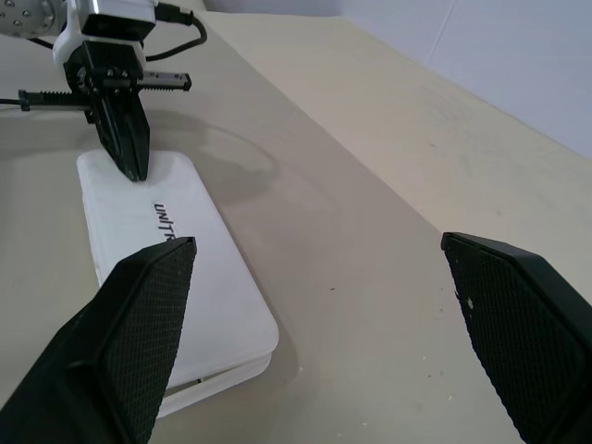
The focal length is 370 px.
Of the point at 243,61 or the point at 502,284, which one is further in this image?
the point at 243,61

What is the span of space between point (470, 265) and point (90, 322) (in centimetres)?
8.2

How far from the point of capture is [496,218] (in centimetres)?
39.2

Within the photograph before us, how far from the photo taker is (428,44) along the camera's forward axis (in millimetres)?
702

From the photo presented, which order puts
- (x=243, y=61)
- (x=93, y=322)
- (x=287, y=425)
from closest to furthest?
1. (x=93, y=322)
2. (x=287, y=425)
3. (x=243, y=61)

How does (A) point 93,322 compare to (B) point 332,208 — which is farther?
(B) point 332,208

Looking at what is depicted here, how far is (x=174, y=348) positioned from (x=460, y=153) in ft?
1.611

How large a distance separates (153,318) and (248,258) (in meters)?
0.210

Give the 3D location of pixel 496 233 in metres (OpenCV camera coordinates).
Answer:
(0.211, 0.012, 0.372)

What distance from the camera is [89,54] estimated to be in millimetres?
259

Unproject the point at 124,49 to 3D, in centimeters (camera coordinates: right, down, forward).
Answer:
(-12.7, -13.1, 27.4)

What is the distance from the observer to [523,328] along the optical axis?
69 millimetres

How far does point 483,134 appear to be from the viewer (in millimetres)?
544

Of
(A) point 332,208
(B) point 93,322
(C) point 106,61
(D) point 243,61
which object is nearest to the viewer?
(B) point 93,322

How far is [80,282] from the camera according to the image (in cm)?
24.3

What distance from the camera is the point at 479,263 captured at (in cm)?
8.3

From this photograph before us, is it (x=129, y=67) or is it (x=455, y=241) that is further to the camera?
(x=129, y=67)

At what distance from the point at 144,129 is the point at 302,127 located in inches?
8.18

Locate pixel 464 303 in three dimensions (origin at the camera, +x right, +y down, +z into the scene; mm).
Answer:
(43, 20, 90)

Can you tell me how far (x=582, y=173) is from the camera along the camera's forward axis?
0.510 meters

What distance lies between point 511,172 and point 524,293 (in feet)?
1.576

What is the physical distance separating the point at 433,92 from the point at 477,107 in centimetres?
7.9

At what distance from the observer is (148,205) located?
28.5 centimetres
